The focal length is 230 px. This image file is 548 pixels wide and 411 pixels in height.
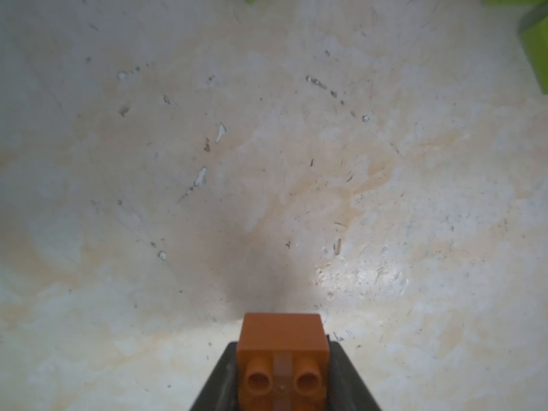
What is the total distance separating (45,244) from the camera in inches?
4.35

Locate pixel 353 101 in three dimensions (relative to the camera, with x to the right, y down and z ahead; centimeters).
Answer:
(3.7, -4.5, 10.8)

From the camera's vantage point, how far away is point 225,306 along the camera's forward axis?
118mm

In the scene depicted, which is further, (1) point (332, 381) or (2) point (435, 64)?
(2) point (435, 64)

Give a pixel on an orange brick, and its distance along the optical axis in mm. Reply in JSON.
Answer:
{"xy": [281, 337], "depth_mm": 79}

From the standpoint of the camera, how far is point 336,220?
115 millimetres

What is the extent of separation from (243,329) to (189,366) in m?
0.07

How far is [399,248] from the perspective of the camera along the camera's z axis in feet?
0.39

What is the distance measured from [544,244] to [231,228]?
166mm

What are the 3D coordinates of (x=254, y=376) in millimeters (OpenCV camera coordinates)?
(-6, 53, 74)

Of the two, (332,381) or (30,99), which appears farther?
(30,99)

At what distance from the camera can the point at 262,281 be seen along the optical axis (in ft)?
0.39

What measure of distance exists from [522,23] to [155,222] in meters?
0.19

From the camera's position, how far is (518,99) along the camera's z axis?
0.360 feet

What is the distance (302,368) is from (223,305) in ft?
0.19

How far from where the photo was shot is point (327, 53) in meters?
0.10

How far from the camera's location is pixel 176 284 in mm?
116
